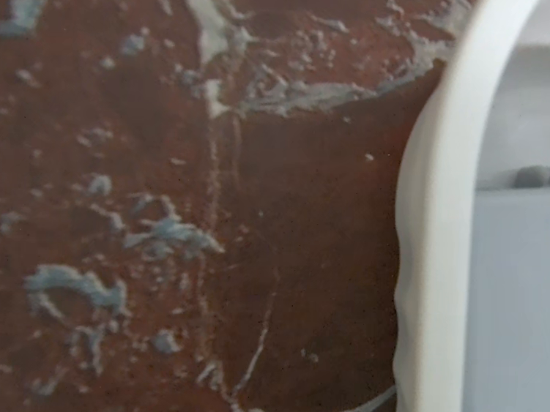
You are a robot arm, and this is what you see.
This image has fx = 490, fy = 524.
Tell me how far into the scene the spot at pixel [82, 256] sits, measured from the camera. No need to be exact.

The spot at pixel [82, 256] sits about 11cm away.

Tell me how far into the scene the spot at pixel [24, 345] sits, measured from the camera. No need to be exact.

The spot at pixel [24, 345] sits about 11cm away.

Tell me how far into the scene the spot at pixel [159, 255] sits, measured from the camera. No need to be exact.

The spot at pixel [159, 255] sits about 11cm away.

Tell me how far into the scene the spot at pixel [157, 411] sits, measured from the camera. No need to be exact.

The spot at pixel [157, 411] sits about 11cm away.

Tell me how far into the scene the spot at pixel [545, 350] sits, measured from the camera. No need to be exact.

The spot at pixel [545, 350] sits about 8cm away.

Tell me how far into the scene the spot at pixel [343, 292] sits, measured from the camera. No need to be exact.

The spot at pixel [343, 292] sits about 12cm away.

